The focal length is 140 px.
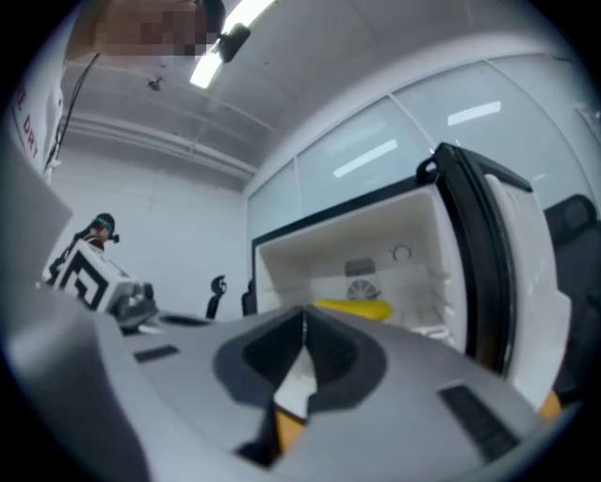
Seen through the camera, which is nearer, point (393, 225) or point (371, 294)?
point (393, 225)

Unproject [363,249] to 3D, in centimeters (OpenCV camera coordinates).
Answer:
(17.1, 2.4, 36.9)

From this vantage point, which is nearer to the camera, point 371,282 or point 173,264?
point 371,282

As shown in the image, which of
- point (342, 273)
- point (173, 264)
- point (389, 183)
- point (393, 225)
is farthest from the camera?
point (173, 264)

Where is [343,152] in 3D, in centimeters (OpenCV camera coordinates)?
(34.3, -71.0, 100.1)

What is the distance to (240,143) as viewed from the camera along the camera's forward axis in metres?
2.118

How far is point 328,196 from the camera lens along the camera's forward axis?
41.50 inches

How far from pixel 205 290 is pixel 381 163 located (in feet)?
7.068

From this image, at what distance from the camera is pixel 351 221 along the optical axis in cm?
21.3

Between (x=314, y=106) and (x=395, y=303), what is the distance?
209.1cm

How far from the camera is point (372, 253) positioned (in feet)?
1.159

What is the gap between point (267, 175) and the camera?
179.2 cm

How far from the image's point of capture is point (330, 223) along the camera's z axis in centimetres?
22.1

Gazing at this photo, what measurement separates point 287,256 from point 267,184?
64.11 inches

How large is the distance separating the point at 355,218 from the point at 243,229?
2.110 m

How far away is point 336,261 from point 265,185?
169.8cm

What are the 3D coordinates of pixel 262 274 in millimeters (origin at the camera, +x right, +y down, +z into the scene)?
(-92, 80, 333)

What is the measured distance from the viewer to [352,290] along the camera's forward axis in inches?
14.52

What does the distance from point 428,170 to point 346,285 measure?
337 mm

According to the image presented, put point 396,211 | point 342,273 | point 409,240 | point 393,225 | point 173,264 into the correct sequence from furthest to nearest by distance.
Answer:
point 173,264 > point 342,273 > point 409,240 > point 393,225 > point 396,211

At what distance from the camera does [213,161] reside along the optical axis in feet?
5.425

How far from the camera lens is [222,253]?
1.782 m

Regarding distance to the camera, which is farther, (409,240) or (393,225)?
(409,240)
